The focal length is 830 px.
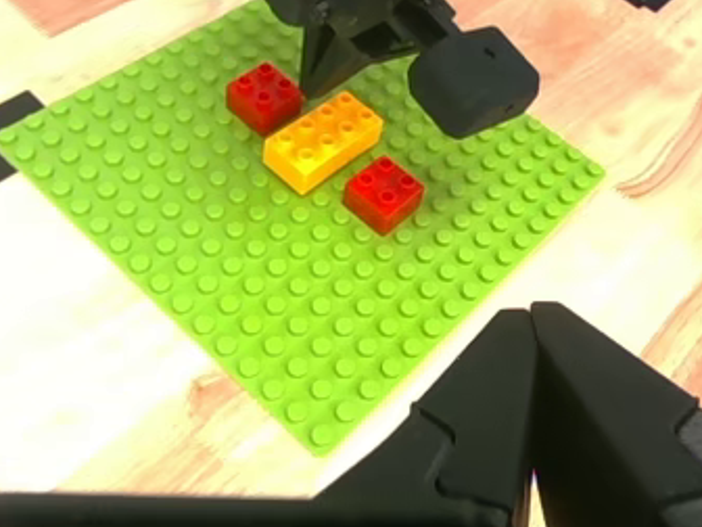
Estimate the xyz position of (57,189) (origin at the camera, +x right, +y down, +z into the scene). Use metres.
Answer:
(-0.151, -0.040, 0.446)

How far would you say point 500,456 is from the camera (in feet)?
0.212

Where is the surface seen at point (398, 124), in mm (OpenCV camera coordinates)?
(30, -86, 500)

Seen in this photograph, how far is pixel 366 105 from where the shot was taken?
19.97 inches

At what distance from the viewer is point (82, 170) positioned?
454 mm

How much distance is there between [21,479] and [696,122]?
0.448 meters

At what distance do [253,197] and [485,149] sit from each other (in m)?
0.145

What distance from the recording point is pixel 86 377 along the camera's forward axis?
1.292 feet

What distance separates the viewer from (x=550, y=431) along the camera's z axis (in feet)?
0.288

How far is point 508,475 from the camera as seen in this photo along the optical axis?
0.062 metres

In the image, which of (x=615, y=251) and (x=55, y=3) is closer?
(x=615, y=251)

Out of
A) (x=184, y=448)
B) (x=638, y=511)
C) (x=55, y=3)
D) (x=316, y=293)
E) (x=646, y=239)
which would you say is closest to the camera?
(x=638, y=511)

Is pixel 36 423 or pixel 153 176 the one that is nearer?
pixel 36 423

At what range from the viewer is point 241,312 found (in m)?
0.418

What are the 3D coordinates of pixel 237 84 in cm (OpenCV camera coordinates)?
(-6.5, -10.4, 47.8)

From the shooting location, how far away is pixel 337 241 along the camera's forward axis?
44.7cm

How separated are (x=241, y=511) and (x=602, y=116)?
1.744 ft

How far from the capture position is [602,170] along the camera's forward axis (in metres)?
0.497

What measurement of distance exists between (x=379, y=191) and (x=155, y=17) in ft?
0.667

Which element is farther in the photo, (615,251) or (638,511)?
(615,251)

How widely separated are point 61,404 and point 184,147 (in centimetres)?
15.6

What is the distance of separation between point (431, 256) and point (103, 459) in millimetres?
186

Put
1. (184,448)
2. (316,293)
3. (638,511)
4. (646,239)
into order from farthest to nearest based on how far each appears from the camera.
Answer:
(646,239)
(316,293)
(184,448)
(638,511)
